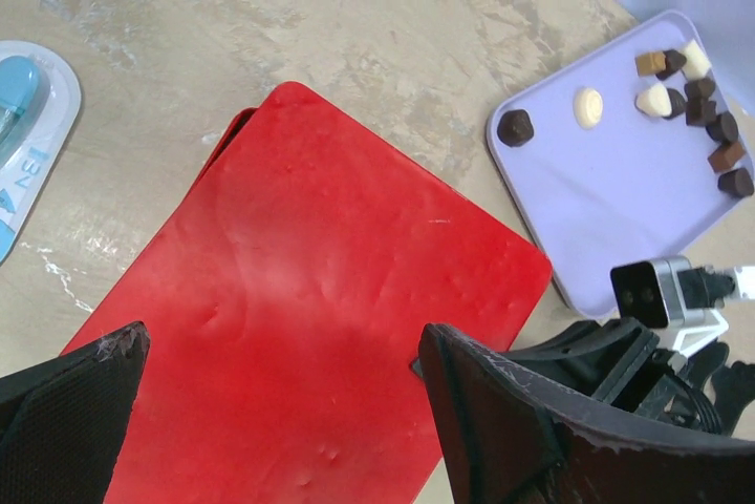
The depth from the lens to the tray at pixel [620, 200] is 0.444 m.
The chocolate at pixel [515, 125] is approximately 0.030 m in width.
